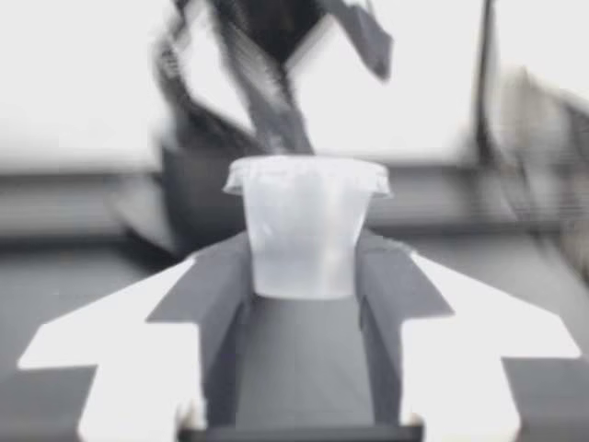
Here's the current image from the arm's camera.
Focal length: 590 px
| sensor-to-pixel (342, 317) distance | 47.4 cm |
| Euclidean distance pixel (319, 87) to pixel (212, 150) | 32.7 cm |
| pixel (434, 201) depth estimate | 68.2 cm |
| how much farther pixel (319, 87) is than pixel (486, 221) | 21.9 cm |
